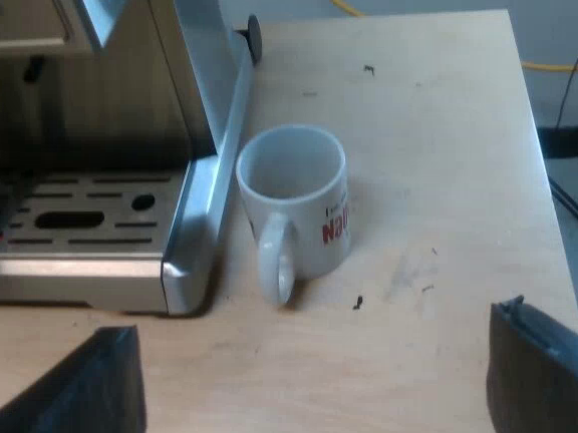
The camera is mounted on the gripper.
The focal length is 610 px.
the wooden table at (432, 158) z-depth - 576 mm
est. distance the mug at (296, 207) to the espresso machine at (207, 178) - 113 mm
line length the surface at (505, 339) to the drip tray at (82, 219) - 445 mm
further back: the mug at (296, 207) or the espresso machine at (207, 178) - the espresso machine
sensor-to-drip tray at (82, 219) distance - 498 mm
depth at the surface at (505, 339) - 102 mm
